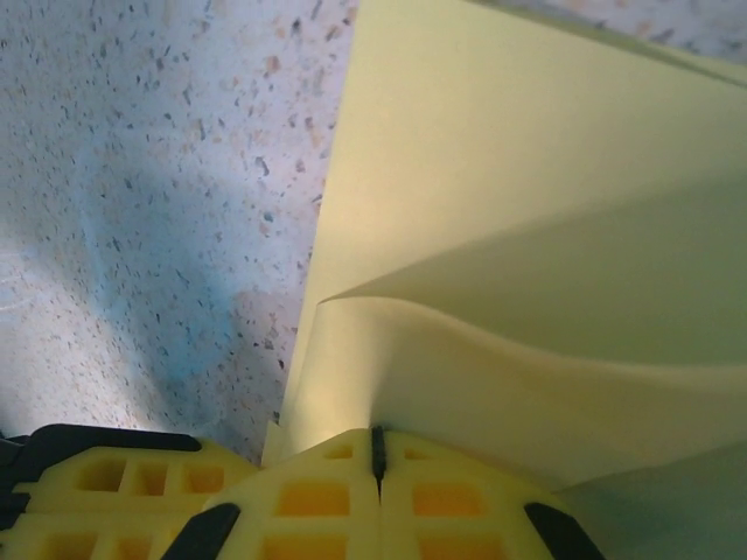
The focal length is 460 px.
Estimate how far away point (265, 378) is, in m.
0.116
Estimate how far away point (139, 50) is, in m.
0.112
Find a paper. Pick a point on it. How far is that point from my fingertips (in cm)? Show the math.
Where the fingertips would meet: pixel (382, 454), depth ~ 9.3 cm
Paper: pixel (525, 302), depth ~ 6.6 cm
Ahead = object depth - fingertip depth = 6.6 - 9.3 = -2.7 cm
Right of the fingertips ~ 2.0 cm
Down from the fingertips ~ -3.2 cm
Total distance = sqrt(ahead**2 + right**2 + down**2) = sqrt((-2.7)**2 + 2.0**2 + (-3.2)**2) = 4.6 cm
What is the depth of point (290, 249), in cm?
9.6
